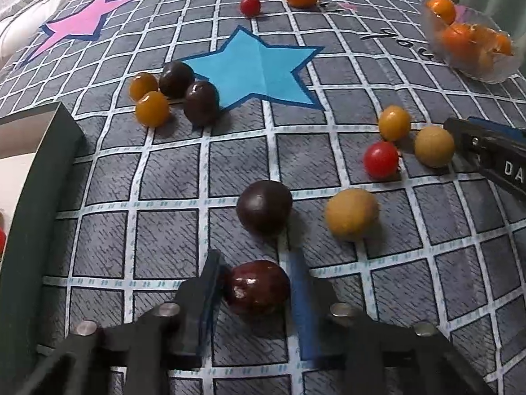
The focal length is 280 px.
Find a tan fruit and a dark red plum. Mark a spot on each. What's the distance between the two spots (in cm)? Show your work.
Tan fruit: at (351, 214), depth ≈ 11.7 cm
Dark red plum: at (258, 286), depth ≈ 10.3 cm
Gap in the image plane ≈ 4.9 cm
Depth gap = 11.7 - 10.3 = 1.4 cm
Total distance = √(gap in the image plane² + depth gap²) = √(4.9² + 1.4²) = 5.1 cm
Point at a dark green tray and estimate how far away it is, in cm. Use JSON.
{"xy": [47, 166], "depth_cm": 13.6}
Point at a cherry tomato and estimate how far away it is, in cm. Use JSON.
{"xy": [381, 160], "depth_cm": 14.0}
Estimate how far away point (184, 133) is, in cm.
17.2
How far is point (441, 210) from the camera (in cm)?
13.6
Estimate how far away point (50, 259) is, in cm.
12.8
